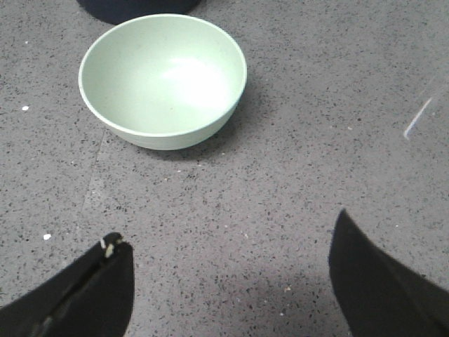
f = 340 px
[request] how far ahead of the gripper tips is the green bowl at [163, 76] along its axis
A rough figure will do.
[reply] roughly 248 mm
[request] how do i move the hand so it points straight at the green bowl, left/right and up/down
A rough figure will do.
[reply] left 63 mm / up 28 mm
